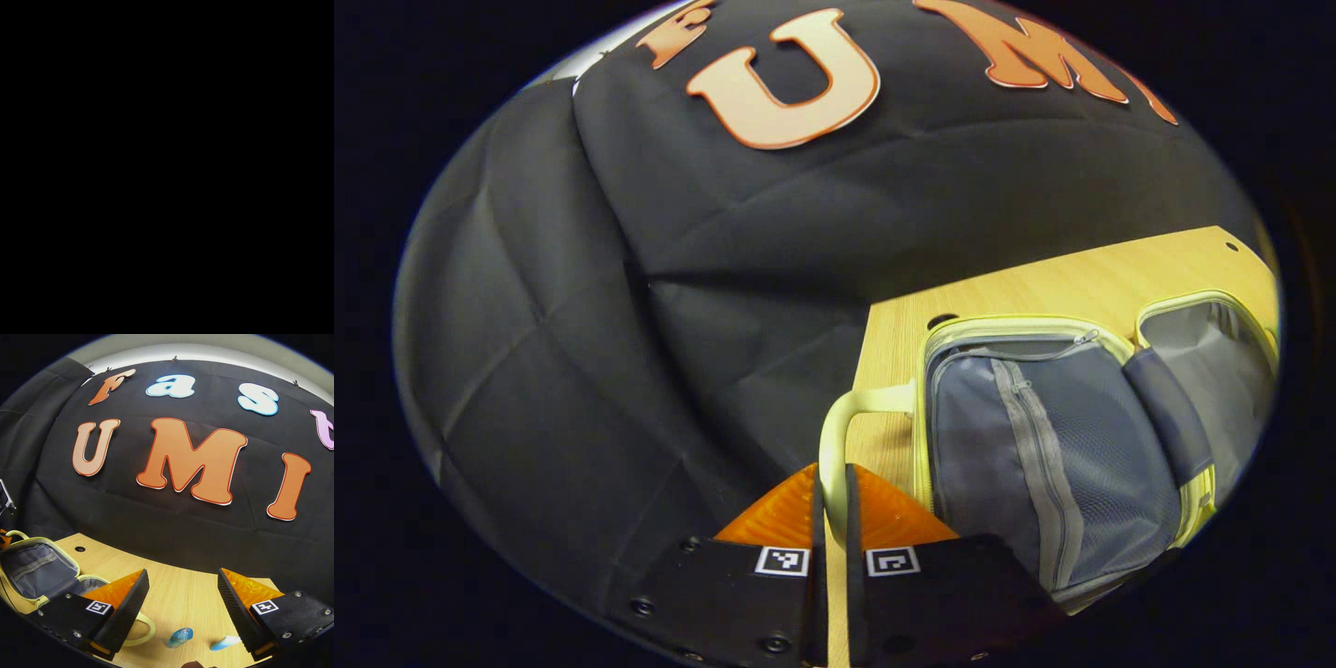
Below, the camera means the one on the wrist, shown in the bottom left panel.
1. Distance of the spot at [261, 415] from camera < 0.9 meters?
yes
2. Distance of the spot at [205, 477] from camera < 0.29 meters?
no
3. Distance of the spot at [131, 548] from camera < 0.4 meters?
no
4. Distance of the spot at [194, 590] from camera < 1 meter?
yes
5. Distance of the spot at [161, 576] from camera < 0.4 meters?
no
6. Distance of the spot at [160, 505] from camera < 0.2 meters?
no
